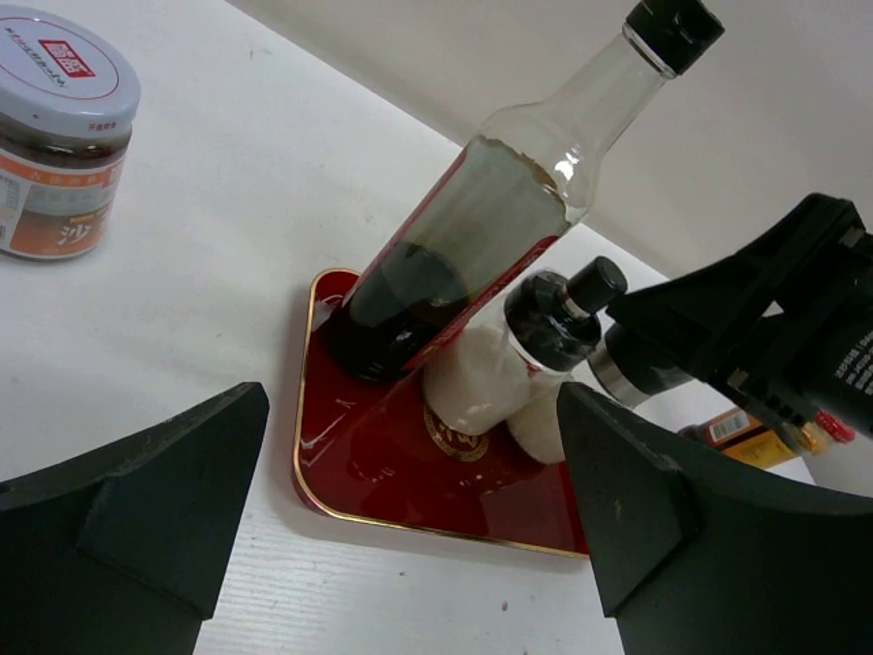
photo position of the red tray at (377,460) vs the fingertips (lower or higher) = Lower
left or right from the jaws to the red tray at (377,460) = Left
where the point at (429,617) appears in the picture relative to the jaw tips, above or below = Below
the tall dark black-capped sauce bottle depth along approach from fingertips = 11.3 centimeters
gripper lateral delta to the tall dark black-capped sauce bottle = 4.5 centimeters right
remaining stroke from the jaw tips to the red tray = 5.8 centimeters
